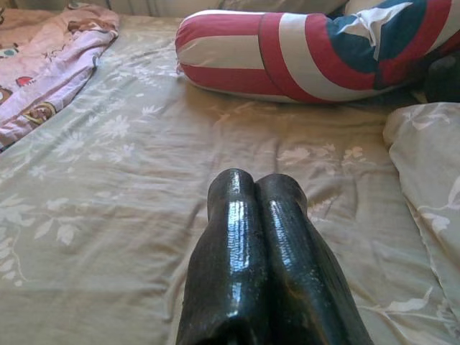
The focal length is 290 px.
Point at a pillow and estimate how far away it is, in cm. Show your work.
Position in the image: (313, 57)
Edges: (317, 13), (322, 102)
Apparent size = √((322 - 317)² + (102 - 13)²) = 89 px
Physical size ≈ 20.0 cm
Distance = focal length · physical size / apparent size = 290 · 20.0 / 89 = 65.2 cm
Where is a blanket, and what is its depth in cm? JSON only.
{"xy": [50, 52], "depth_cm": 92.8}
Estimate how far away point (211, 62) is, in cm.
69.4
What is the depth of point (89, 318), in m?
0.350
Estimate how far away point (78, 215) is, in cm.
46.8
